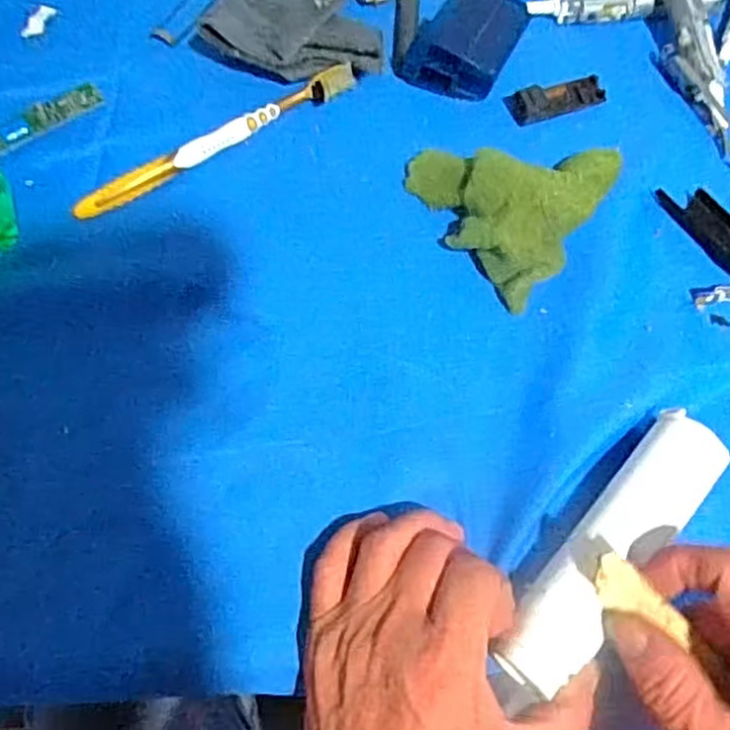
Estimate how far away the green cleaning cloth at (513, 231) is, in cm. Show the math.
Edge pixels: (403, 180), (617, 180)
Actual size across the line of sight ≈ 11.7 cm
Apparent size = 617 − 403 = 214 px
Focal length ≈ 700 px
Depth = focal length × actual size ÷ apparent size = 700 × 11.7 ÷ 214 = 38.3 cm
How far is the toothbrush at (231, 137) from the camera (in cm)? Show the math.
Edge pixels: (74, 217), (354, 71)
Actual size across the line of sight ≈ 18.5 cm
Apparent size = √((354 − 74)² + (217 − 71)²) = 316 px
Depth = focal length × actual size ÷ apparent size = 700 × 18.5 ÷ 316 = 41.0 cm
